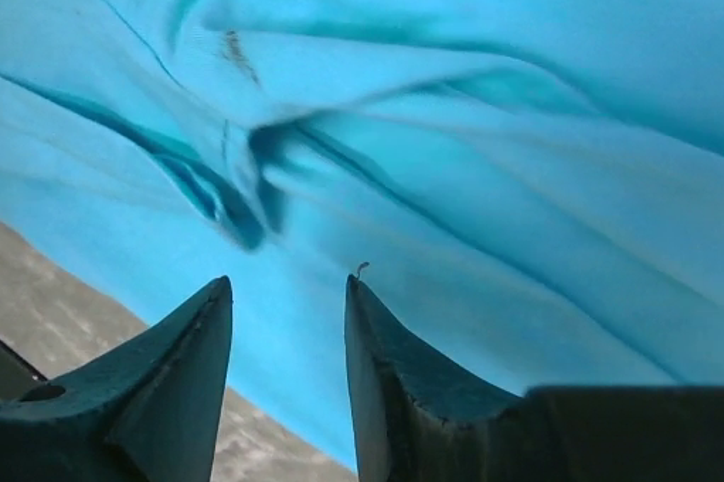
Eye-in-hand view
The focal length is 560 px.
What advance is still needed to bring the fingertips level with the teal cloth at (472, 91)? 30 mm.
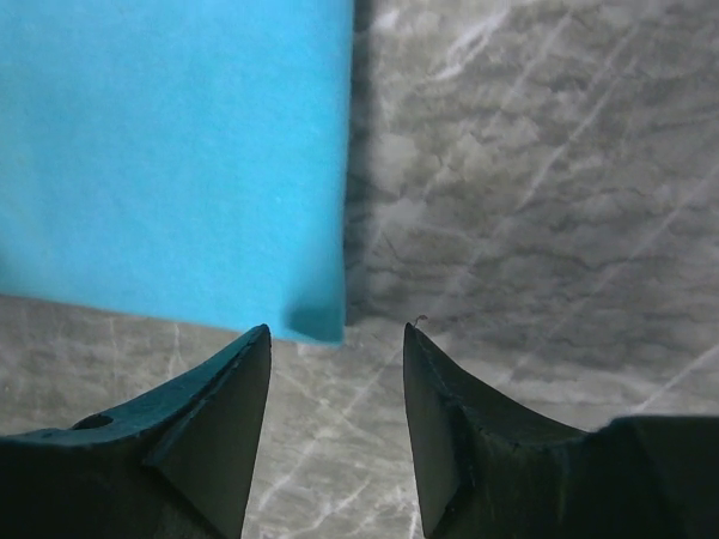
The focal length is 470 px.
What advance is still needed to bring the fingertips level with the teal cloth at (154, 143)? 38 mm.
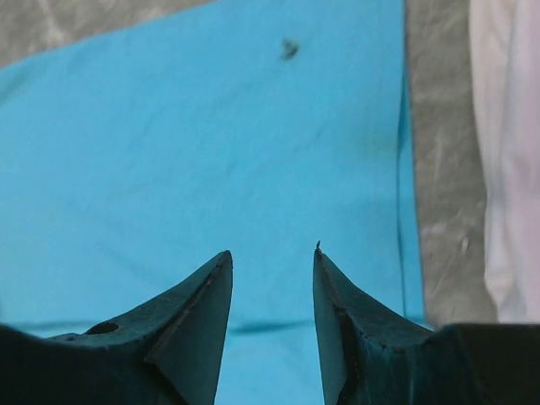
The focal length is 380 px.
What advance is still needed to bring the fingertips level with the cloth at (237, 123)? 123 mm.
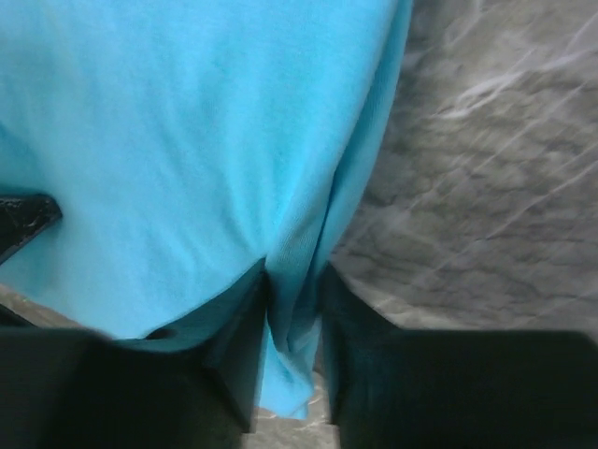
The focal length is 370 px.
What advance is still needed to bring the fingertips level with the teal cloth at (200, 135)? 26 mm.
